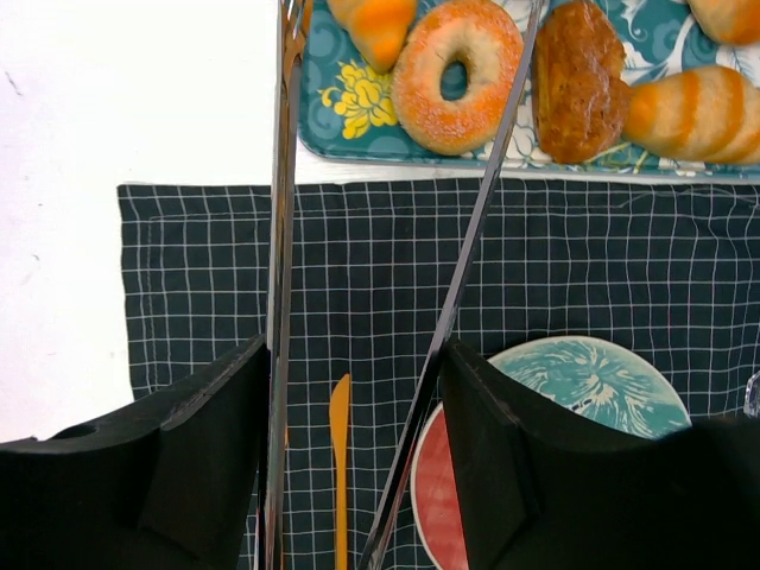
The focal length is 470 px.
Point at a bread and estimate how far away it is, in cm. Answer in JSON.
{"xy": [697, 113], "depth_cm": 30.0}
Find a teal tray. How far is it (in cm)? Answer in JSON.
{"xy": [347, 121], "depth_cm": 32.0}
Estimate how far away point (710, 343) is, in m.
0.353
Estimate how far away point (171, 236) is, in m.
0.321
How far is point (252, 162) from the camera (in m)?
0.320
